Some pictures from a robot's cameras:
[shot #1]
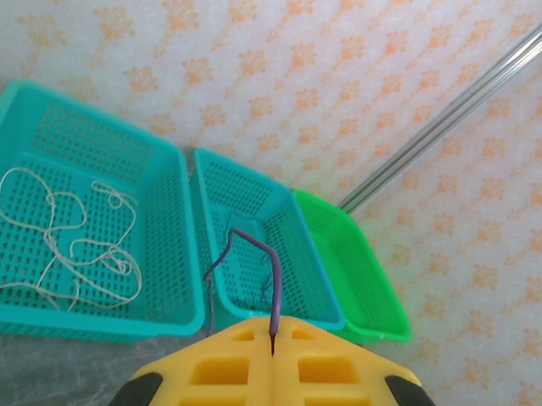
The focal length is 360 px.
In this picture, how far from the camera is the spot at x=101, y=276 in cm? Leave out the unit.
48.4
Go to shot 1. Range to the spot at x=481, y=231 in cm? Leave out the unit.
75.7
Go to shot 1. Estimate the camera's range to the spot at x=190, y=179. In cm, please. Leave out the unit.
71.1
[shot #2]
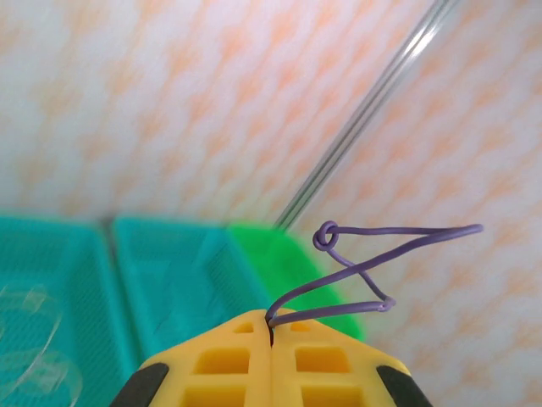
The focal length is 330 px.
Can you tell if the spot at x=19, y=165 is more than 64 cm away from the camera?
Nope.
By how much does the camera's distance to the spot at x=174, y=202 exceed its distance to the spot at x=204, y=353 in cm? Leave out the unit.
64.8
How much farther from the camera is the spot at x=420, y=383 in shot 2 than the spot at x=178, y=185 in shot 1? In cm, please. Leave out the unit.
14.0
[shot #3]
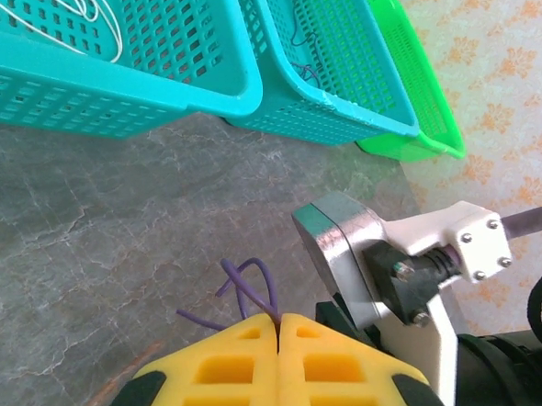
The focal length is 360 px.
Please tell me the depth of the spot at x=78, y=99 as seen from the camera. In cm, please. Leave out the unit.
17.9
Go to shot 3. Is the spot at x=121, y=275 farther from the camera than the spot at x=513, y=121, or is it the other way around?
spot at x=513, y=121
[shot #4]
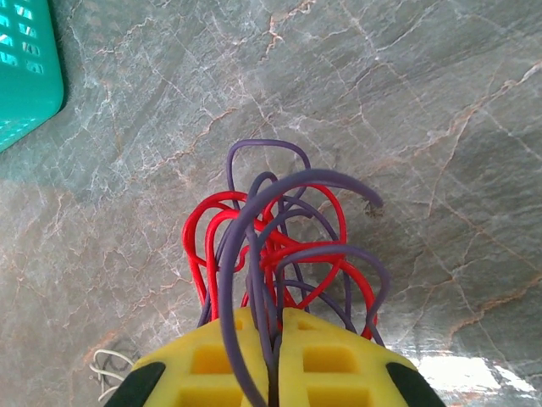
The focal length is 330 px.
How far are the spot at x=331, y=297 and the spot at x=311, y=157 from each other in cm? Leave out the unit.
5.1
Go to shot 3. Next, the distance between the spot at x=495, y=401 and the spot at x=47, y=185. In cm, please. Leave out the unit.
24.9
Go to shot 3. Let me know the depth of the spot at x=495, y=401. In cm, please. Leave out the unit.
14.0
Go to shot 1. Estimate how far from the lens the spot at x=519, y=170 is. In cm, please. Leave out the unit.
73.5
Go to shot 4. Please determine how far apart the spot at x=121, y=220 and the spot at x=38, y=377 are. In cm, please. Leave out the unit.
18.8
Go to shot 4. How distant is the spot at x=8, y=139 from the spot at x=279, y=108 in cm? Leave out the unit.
20.6
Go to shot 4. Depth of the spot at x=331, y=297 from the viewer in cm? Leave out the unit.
12.1
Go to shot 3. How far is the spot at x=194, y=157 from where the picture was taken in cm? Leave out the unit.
30.6
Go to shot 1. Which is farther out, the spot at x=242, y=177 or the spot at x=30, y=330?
spot at x=242, y=177
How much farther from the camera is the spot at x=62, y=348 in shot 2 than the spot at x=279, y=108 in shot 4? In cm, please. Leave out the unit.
35.2
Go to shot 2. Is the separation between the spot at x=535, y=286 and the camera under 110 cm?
Yep.
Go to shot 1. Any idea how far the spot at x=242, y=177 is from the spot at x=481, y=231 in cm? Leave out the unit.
52.0
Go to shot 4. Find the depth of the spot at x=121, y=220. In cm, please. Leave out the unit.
18.6
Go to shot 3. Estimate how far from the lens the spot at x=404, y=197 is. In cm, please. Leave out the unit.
60.6
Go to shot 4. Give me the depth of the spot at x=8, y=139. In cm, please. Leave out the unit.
22.3
